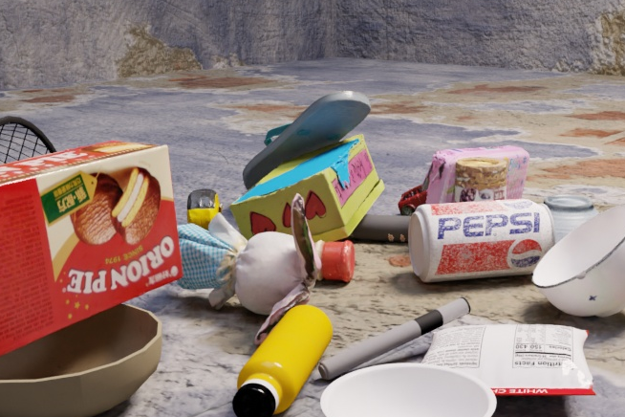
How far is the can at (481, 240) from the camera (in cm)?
89.2
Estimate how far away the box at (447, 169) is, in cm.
106.3
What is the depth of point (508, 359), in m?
0.644
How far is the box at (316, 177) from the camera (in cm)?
101.1
